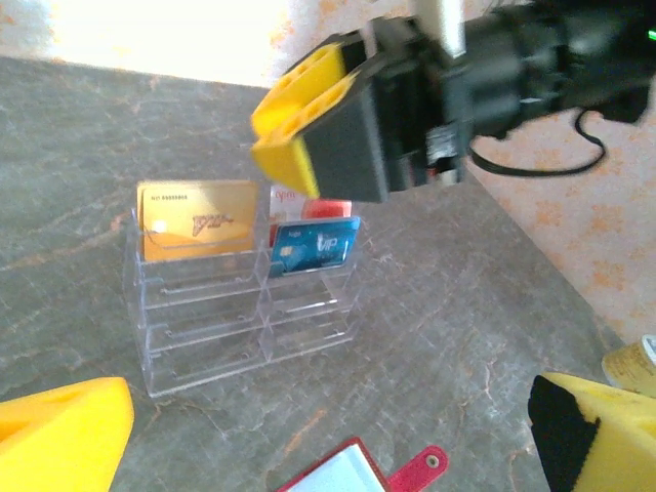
* **the blue card at [313, 245] approach depth from fingertips (inches):** 10.1
* **the blue card at [313, 245] left-right offset relative to the gripper (inches; use signs: + is left):** 0.5
